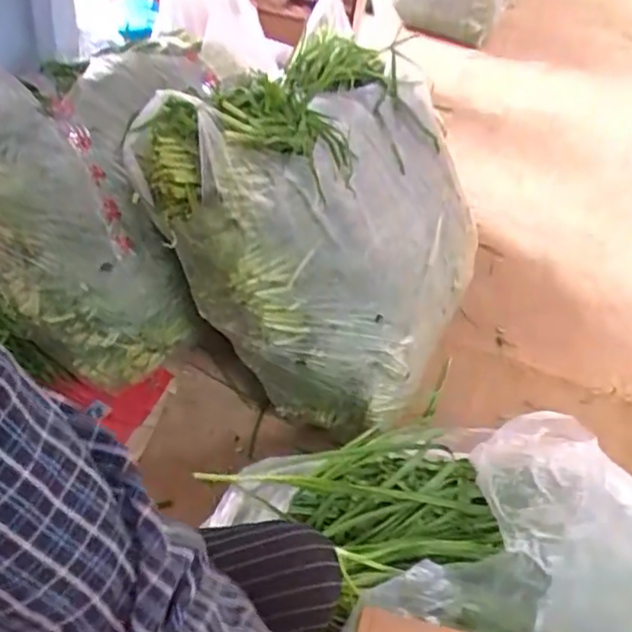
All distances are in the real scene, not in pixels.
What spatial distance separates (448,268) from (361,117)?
298 mm

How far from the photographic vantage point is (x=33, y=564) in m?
0.27

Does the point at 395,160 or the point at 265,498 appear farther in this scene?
the point at 395,160

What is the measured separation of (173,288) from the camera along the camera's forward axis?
3.367ft

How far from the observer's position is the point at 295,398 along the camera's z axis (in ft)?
3.27

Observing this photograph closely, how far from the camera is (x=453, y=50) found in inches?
75.58

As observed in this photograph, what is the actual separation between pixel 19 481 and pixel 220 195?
0.58 metres

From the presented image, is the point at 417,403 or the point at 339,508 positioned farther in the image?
the point at 417,403

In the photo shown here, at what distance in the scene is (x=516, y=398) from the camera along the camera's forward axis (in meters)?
1.31

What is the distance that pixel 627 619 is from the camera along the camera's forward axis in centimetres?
67.8

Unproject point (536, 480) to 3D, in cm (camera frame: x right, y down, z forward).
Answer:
(27.1, 20.3, 75.0)

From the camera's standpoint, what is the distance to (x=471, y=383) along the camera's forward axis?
4.463 feet

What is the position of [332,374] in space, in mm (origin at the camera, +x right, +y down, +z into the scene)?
(26, 92, 959)

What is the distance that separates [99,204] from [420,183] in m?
0.52

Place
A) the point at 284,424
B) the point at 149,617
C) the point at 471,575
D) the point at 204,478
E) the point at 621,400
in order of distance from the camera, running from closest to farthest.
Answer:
the point at 149,617 → the point at 471,575 → the point at 204,478 → the point at 284,424 → the point at 621,400

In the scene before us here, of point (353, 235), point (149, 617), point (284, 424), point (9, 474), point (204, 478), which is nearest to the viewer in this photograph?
point (9, 474)

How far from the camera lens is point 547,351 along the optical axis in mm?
1494

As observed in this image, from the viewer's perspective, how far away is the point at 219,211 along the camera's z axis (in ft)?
2.64

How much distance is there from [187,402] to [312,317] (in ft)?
1.18

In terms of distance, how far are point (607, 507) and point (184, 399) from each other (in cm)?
71.7

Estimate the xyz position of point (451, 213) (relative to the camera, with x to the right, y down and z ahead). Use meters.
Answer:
(0.242, -0.184, 1.090)

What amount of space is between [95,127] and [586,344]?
118.6 centimetres

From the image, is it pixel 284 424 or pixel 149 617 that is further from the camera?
pixel 284 424
